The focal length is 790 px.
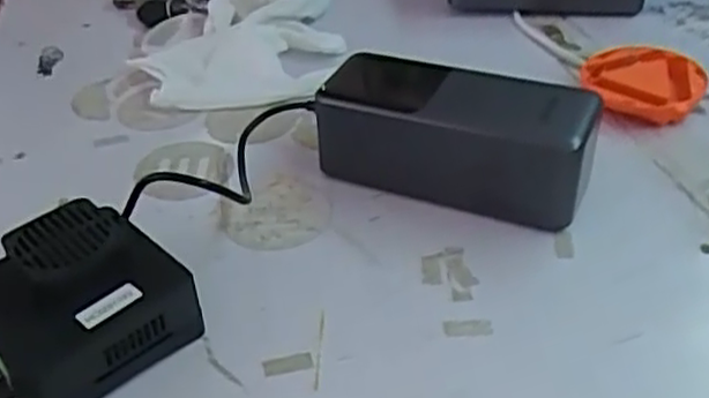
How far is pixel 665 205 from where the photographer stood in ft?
1.295

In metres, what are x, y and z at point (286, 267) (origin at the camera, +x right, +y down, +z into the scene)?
(-0.032, 0.032, 0.367)

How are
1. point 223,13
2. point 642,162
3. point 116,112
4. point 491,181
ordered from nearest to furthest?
point 491,181 → point 642,162 → point 116,112 → point 223,13

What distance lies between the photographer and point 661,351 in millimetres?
317

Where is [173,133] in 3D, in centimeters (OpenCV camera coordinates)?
(-10.7, -3.9, 46.4)

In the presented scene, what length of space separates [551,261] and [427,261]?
55 mm

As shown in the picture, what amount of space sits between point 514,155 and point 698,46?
230 millimetres

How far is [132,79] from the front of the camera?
1.672 feet

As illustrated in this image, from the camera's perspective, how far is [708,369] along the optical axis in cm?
31.1

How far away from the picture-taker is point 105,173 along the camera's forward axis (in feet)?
1.505

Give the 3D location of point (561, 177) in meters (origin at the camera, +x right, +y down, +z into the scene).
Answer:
(0.093, -0.010, 0.365)

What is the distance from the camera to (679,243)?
371 mm

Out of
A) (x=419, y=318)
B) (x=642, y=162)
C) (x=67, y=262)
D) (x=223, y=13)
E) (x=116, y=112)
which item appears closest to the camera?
(x=67, y=262)

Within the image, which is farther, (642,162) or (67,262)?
(642,162)

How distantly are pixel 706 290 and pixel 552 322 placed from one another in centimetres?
6.9

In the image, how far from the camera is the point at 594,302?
0.339 m

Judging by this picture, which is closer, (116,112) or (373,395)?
(373,395)

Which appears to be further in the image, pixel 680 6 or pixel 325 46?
pixel 680 6

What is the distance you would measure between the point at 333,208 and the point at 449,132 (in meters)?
0.071

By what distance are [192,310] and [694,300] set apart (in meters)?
0.209

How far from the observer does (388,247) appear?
37.4 cm

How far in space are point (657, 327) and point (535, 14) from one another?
314 mm

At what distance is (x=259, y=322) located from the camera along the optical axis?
33.9cm
